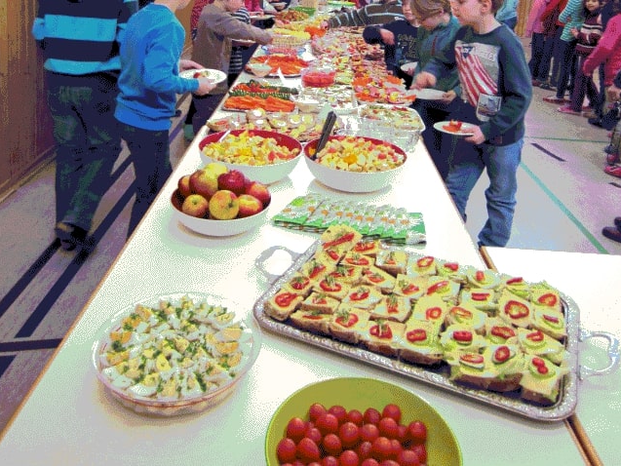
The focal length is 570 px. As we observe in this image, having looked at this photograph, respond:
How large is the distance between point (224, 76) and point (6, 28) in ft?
5.03

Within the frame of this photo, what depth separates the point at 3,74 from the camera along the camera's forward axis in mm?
3567

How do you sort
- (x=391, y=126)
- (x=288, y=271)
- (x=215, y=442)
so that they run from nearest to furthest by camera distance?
1. (x=215, y=442)
2. (x=288, y=271)
3. (x=391, y=126)

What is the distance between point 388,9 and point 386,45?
99 centimetres

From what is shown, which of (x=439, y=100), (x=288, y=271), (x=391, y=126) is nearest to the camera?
(x=288, y=271)

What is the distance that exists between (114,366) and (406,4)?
405cm

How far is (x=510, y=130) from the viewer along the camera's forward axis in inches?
106

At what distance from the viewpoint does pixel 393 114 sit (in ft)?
8.79

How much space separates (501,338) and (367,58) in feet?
11.3

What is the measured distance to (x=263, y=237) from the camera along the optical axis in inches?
64.7

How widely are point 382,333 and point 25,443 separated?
26.2 inches

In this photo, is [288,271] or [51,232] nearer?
[288,271]

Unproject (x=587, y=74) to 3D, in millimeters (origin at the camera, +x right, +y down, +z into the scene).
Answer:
(2829, -1619, 5850)

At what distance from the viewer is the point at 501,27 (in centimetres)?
255

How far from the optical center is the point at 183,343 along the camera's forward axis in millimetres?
1068

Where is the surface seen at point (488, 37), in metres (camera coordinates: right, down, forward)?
(0.80, -0.87, 2.55)

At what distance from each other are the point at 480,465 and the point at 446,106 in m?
2.79

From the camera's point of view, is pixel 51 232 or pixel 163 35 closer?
pixel 163 35

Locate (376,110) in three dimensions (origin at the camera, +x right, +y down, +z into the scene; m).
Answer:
(0.32, -0.58, 2.72)

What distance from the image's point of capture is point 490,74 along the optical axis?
2.60m

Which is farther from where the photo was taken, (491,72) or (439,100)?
(439,100)

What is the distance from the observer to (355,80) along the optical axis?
11.0ft

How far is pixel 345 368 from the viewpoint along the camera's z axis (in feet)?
3.76
